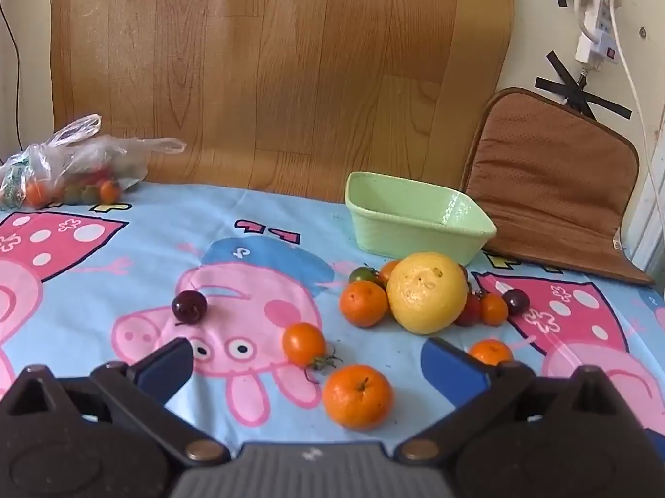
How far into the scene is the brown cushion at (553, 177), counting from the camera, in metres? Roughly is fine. roughly 0.51 metres
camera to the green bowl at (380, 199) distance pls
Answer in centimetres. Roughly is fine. roughly 51 centimetres
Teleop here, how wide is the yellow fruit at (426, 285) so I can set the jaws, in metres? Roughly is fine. roughly 0.06 metres
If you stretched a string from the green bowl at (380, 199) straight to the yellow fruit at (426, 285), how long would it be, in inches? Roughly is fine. roughly 10 inches
